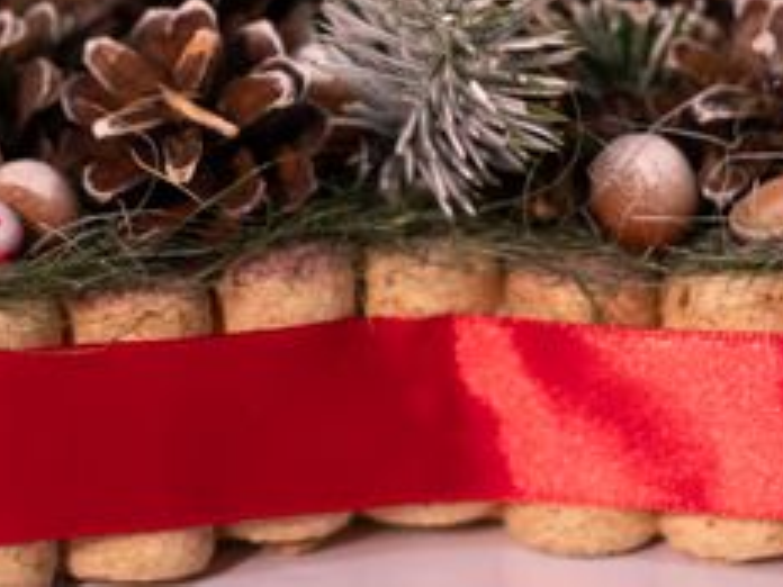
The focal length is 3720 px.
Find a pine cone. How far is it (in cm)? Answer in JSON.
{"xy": [194, 113], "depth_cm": 60.6}
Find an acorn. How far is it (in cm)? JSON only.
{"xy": [642, 190], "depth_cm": 61.3}
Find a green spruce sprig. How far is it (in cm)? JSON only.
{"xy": [447, 59], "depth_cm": 60.8}
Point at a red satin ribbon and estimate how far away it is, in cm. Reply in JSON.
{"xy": [406, 430], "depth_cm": 62.1}
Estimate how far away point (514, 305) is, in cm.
62.2
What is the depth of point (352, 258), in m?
0.618
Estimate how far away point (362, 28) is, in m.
0.612
